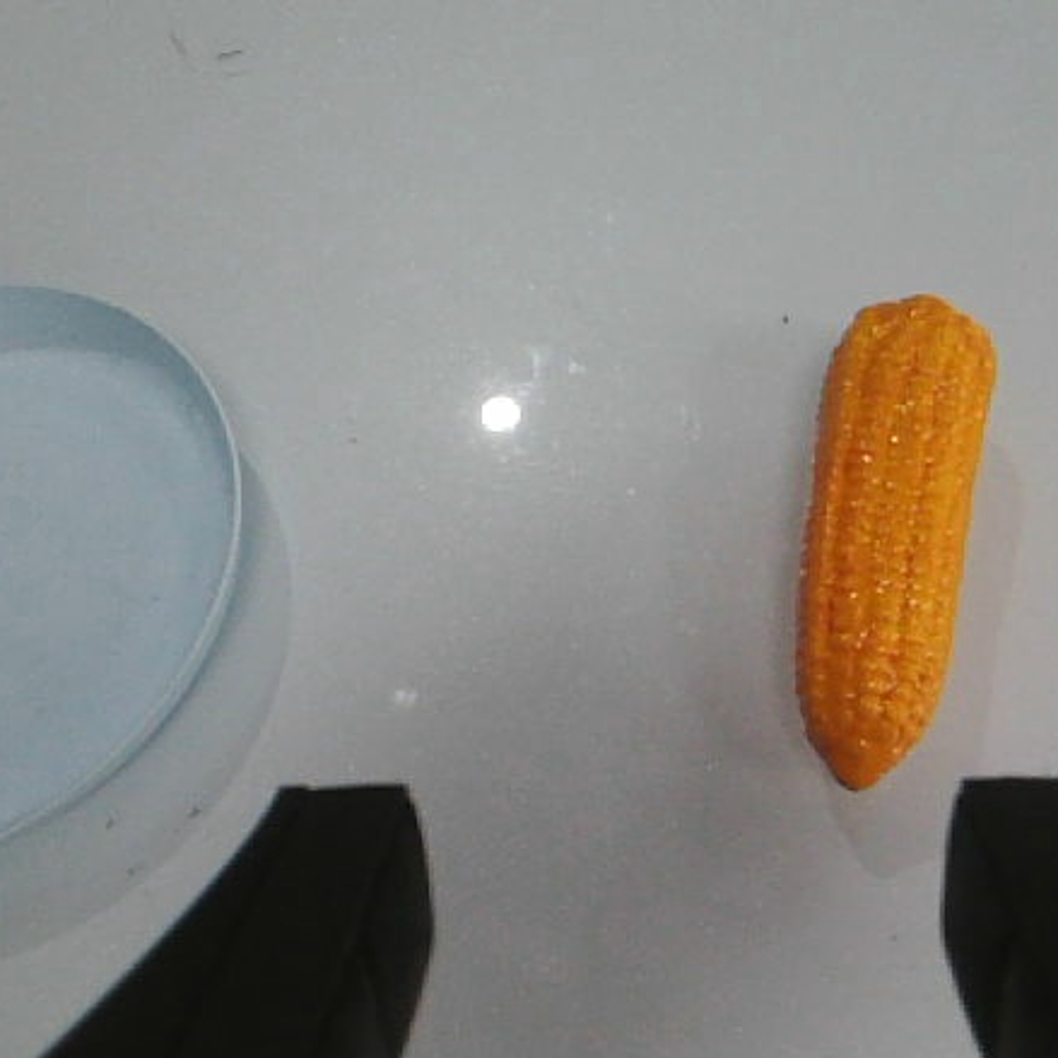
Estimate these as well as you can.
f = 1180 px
To find the corn in a copy of this photo rotated 180 degrees, should you look on the right or left?

left

If you guide a person sharing the camera's view toward the corn by clock directions, with 12 straight ahead, is it closer to 9 o'clock or 3 o'clock?

3 o'clock

Which way must the camera pan, right or left, for the plate at <68, 483> to leave the frame without ever passing the middle?

right

